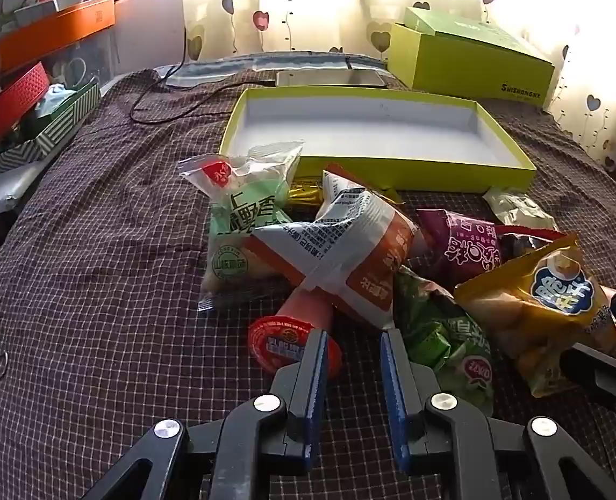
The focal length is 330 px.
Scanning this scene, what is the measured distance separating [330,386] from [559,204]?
277mm

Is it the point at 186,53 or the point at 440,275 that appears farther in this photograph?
the point at 186,53

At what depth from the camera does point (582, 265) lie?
0.152m

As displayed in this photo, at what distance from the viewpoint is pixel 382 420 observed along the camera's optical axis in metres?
0.144

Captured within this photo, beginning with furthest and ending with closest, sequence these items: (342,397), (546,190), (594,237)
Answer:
1. (546,190)
2. (594,237)
3. (342,397)

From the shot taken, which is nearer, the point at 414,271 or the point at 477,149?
the point at 414,271

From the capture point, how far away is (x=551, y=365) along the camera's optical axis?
13.1 cm

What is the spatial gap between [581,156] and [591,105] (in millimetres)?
522

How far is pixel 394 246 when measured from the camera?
160mm

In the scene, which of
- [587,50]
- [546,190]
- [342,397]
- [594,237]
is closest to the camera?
[342,397]

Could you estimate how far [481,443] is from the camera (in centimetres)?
5.6

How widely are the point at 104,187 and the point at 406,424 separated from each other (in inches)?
12.73

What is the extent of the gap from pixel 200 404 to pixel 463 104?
0.403 metres

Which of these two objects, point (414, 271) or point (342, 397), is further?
point (414, 271)

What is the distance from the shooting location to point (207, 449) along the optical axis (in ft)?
0.215

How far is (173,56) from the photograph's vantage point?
631mm

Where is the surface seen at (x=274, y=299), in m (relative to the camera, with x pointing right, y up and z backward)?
(-0.020, -0.029, -0.196)

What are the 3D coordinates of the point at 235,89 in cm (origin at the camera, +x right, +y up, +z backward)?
(-10.6, 22.1, -41.3)

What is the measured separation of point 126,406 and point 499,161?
39.0 cm

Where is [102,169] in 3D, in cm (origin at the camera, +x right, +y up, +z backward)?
(-22.4, 8.5, -30.0)

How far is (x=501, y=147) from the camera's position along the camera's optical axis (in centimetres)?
29.8

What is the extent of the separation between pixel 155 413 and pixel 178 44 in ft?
2.495

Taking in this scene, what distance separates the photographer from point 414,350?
152mm
